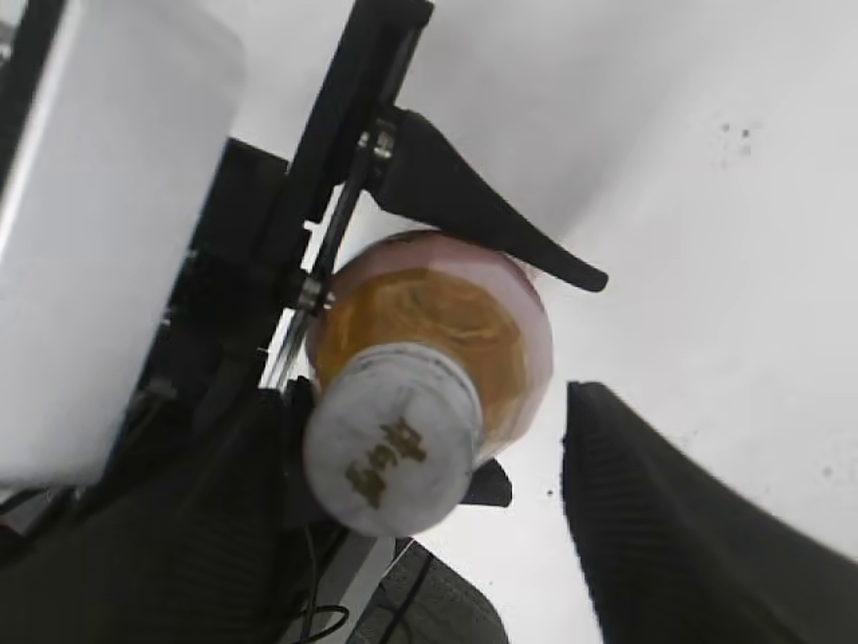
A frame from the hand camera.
How far are you from the bottle? Measure from the fingertips. Report lengths in centimetres. Round it. Tell me briefly.
Looks like 2 centimetres.
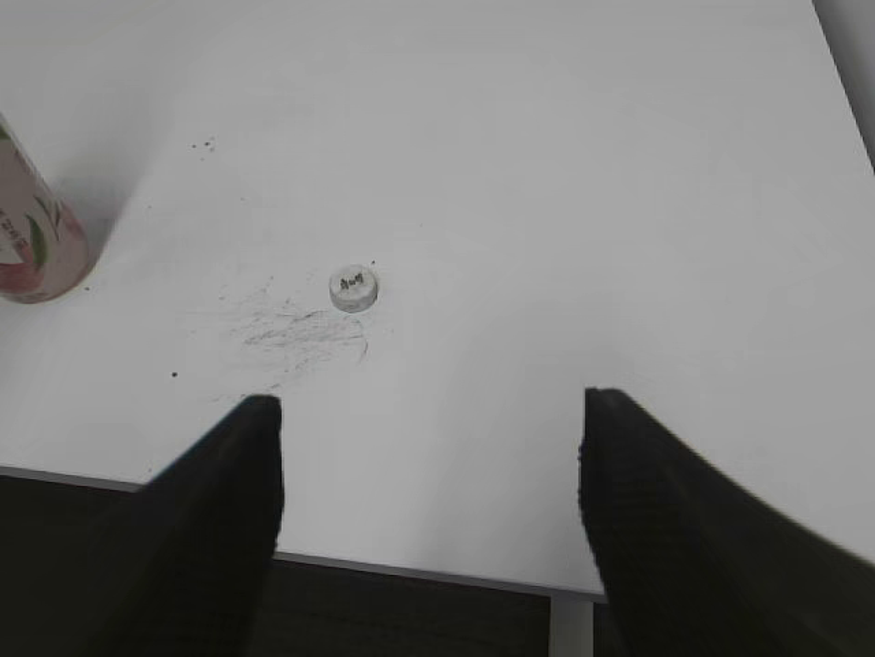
How far are you from the bottle? Measure from the fingertips. Report lengths in centimetres. Round it. Tell me briefly.
Looks like 37 centimetres.
